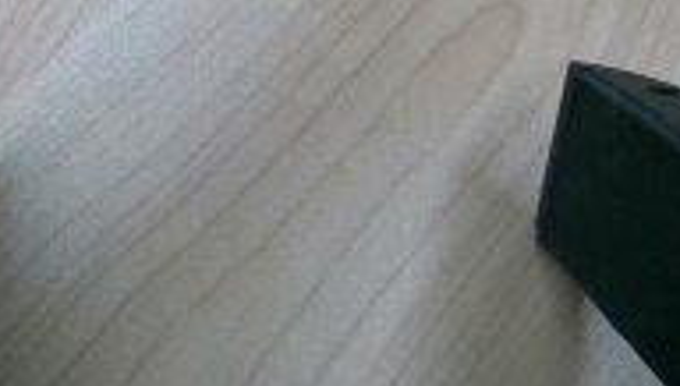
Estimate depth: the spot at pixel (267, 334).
101 millimetres

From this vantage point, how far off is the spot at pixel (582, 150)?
94 millimetres

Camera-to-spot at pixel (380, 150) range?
112 millimetres

